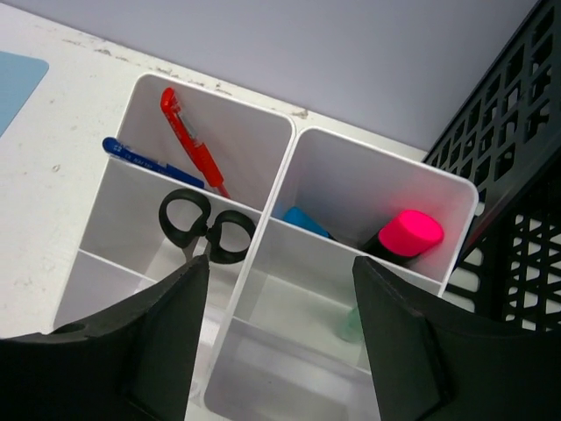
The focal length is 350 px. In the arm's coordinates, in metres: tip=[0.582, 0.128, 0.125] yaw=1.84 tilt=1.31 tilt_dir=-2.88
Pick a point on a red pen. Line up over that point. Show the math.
Red pen: pixel (197, 151)
Where the gripper would land: (275, 318)
Offset right in the image ~ -0.048 m
Offset up in the image ~ 0.081 m
Image right, in the arm's axes = (cos(yaw), sin(yaw)) = (cos(1.84), sin(1.84)) = (-0.266, 0.964)
Image up, in the arm's axes = (-sin(yaw), cos(yaw)) = (-0.964, -0.266)
Move = offset right * image right + offset up * image up = -0.048 * (-0.266, 0.964) + 0.081 * (-0.964, -0.266) = (-0.065, -0.068) m
Goal = tip + move = (0.582, 0.128) + (-0.065, -0.068) = (0.517, 0.060) m
Distance to move = sqrt((-0.065)**2 + (-0.068)**2) = 0.094 m
Already lined up (within 0.02 m)? 0.094 >= 0.02, so no
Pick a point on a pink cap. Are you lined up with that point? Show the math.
Pink cap: pixel (412, 232)
Where the gripper would land: (275, 318)
Offset right in the image ~ 0.074 m
Offset up in the image ~ 0.029 m
Image right, in the arm's axes = (cos(yaw), sin(yaw)) = (cos(1.84), sin(1.84)) = (-0.266, 0.964)
Image up, in the arm's axes = (-sin(yaw), cos(yaw)) = (-0.964, -0.266)
Move = offset right * image right + offset up * image up = 0.074 * (-0.266, 0.964) + 0.029 * (-0.964, -0.266) = (-0.048, 0.064) m
Goal = tip + move = (0.582, 0.128) + (-0.048, 0.064) = (0.534, 0.192) m
Distance to move = sqrt((-0.048)**2 + 0.064**2) = 0.080 m
Lined up (within 0.02 m)? 0.080 >= 0.02, so no
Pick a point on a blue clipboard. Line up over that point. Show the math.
Blue clipboard: pixel (22, 74)
Where the gripper would land: (275, 318)
Offset right in the image ~ -0.266 m
Offset up in the image ~ 0.247 m
Image right, in the arm's axes = (cos(yaw), sin(yaw)) = (cos(1.84), sin(1.84)) = (-0.266, 0.964)
Image up, in the arm's axes = (-sin(yaw), cos(yaw)) = (-0.964, -0.266)
Move = offset right * image right + offset up * image up = -0.266 * (-0.266, 0.964) + 0.247 * (-0.964, -0.266) = (-0.167, -0.322) m
Goal = tip + move = (0.582, 0.128) + (-0.167, -0.322) = (0.415, -0.194) m
Distance to move = sqrt((-0.167)**2 + (-0.322)**2) = 0.363 m
Already lined up (within 0.02 m)? 0.363 >= 0.02, so no
